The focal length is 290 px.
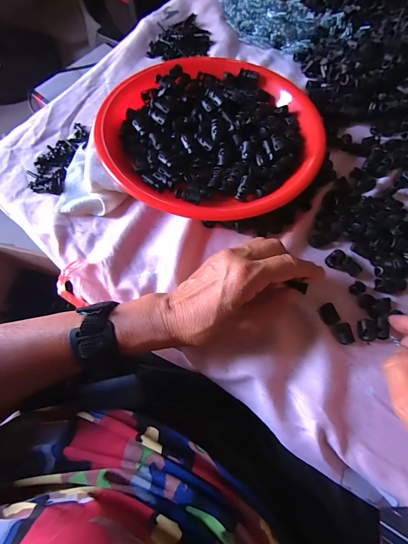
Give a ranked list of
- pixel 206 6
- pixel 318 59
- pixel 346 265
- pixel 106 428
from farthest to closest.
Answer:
1. pixel 206 6
2. pixel 318 59
3. pixel 346 265
4. pixel 106 428

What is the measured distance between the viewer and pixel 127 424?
249 mm

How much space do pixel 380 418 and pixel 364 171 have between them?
26.9 cm

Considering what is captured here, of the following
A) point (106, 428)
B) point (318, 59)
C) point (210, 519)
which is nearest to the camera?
point (210, 519)

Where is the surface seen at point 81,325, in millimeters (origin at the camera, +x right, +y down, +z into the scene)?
(-101, 44, 235)

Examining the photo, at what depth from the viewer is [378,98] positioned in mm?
364

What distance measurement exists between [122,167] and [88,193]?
0.06 metres

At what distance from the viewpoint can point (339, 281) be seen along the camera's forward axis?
0.30 metres

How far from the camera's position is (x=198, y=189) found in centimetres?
31.0

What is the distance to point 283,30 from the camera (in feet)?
1.37

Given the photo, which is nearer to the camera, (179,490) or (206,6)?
(179,490)

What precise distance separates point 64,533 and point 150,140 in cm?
34.1

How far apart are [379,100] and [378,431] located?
1.257ft

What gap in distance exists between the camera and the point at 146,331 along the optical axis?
0.777 feet

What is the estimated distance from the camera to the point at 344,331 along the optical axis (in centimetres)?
27.3

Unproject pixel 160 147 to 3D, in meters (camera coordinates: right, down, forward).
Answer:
(-0.051, -0.144, 0.330)

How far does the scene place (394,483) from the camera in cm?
23.8

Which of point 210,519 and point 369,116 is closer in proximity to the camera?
point 210,519

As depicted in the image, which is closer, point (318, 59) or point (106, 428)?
point (106, 428)

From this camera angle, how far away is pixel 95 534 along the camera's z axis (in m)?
0.16

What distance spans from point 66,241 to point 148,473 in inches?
9.32

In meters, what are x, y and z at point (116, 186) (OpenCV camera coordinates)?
(-0.092, -0.090, 0.301)

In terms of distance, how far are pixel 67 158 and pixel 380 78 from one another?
1.320 ft
